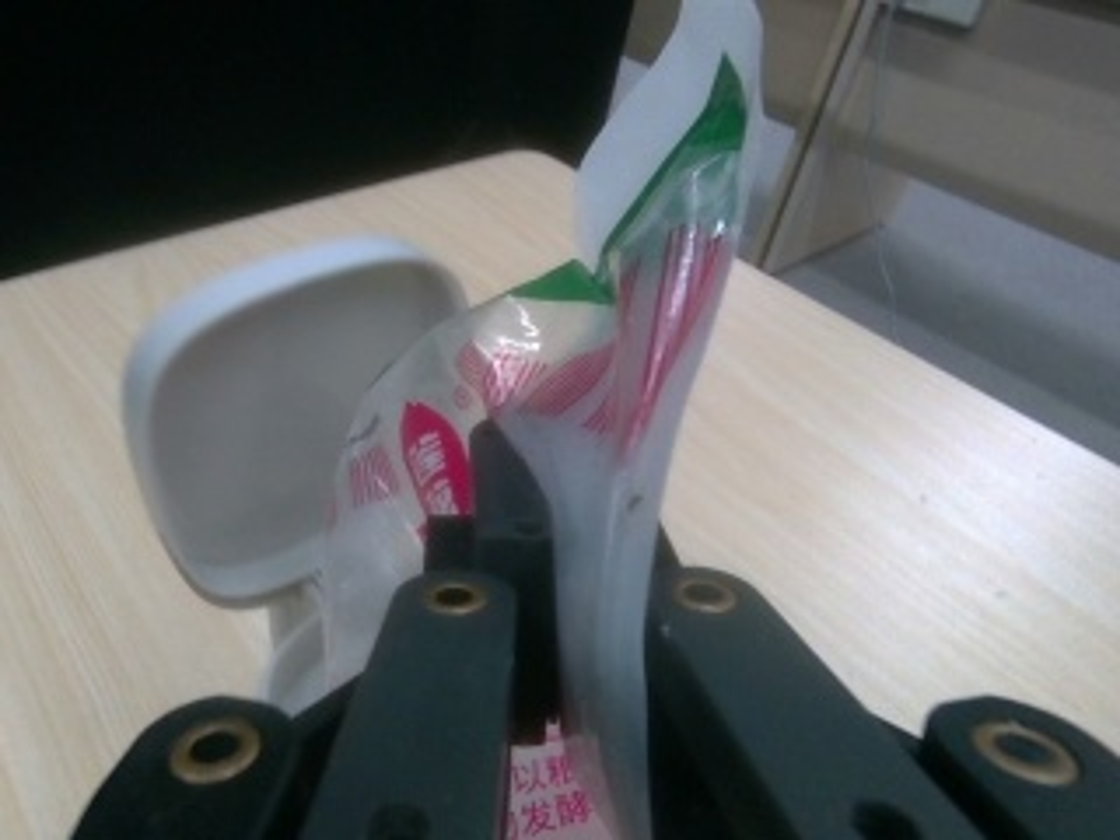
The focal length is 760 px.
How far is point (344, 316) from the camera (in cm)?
14.7
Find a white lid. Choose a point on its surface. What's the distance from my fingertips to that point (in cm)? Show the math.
Where the fingertips would meet: at (521, 464), depth: about 11.2 cm
White lid: at (264, 355), depth: about 13.9 cm
Forward = object depth - fingertip depth = 13.9 - 11.2 = 2.7 cm
Right of the fingertips: about -4.5 cm
Down from the fingertips: about -1.8 cm
Distance = sqrt(forward^2 + right^2 + down^2) = sqrt(2.7^2 + (-4.5)^2 + (-1.8)^2) = 5.5 cm
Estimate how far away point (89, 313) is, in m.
0.410
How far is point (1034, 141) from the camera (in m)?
1.356
